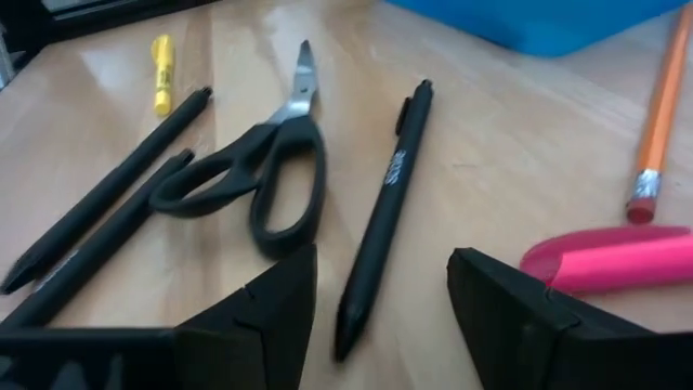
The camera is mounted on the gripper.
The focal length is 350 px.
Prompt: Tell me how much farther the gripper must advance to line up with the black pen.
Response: 0.6 inches.

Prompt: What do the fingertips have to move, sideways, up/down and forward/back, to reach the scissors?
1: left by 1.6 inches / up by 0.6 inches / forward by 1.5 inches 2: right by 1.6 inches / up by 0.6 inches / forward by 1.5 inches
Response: 1

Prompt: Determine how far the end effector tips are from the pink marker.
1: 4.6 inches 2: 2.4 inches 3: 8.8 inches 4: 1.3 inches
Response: 2

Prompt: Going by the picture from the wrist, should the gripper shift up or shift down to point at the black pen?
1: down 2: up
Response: 2

